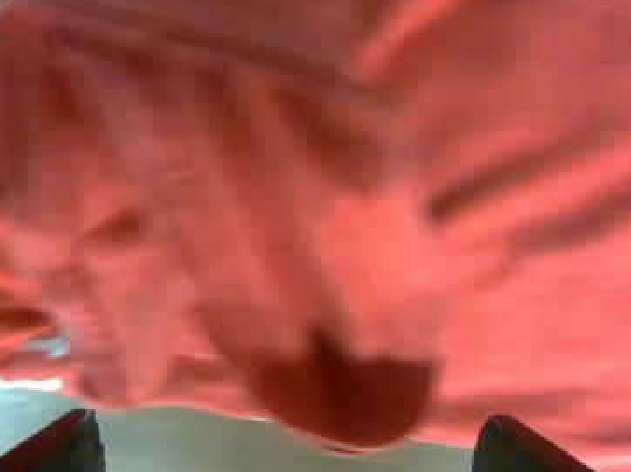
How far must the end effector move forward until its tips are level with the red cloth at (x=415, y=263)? roughly 2.9in
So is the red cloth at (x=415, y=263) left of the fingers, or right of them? right
